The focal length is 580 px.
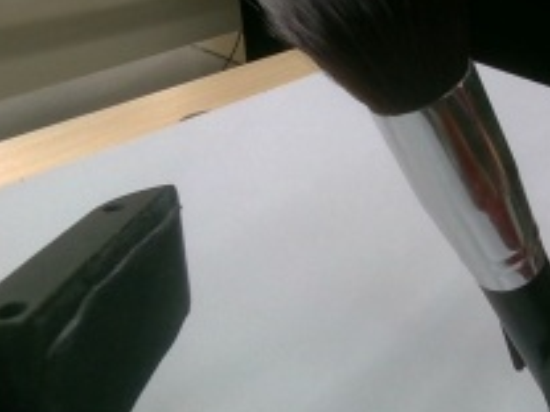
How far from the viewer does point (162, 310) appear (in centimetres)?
9.0

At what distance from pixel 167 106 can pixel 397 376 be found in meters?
0.350

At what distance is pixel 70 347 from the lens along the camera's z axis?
7.0 cm

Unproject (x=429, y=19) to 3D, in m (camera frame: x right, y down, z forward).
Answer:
(0.022, -0.027, 0.079)

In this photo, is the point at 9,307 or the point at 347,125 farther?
the point at 347,125

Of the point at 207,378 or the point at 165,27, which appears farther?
the point at 165,27

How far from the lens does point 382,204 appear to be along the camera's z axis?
360mm

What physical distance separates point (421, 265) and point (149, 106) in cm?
31.1

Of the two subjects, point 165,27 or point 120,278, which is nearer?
point 120,278

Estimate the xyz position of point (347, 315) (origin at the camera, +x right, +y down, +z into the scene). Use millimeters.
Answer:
(37, 54, 287)

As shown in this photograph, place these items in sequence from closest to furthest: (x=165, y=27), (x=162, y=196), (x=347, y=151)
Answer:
(x=162, y=196) → (x=347, y=151) → (x=165, y=27)

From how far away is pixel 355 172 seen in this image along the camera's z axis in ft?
1.287

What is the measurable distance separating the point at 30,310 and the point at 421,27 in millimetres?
60

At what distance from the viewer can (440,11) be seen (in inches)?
3.12

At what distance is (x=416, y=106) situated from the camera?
0.294 ft

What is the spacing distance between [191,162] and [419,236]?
6.63 inches

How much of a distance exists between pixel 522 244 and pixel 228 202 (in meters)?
0.276

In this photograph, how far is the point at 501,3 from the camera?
963 mm

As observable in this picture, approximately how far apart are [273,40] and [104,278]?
1.445 meters

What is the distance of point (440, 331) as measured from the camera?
0.273 m

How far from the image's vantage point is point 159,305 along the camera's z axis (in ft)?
0.294

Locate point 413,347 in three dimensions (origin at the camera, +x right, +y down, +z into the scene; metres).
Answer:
(0.066, 0.067, 0.267)

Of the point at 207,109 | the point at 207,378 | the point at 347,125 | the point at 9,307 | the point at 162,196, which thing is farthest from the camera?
the point at 207,109
